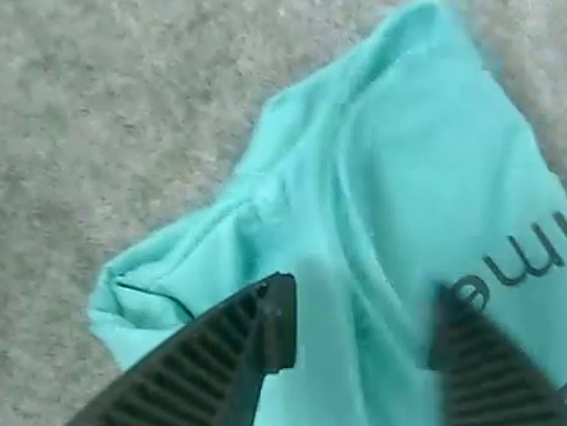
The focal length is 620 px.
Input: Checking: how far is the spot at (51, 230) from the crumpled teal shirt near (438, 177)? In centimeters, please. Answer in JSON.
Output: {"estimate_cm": 10.3}
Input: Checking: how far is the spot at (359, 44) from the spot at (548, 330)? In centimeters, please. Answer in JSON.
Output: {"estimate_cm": 8.7}
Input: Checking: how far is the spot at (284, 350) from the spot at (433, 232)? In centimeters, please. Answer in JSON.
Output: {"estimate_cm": 5.0}
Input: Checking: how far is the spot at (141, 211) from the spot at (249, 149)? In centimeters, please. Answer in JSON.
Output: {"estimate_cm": 3.4}
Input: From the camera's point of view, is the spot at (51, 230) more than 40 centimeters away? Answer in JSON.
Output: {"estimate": false}
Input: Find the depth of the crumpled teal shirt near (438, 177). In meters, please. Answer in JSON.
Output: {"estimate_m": 0.149}
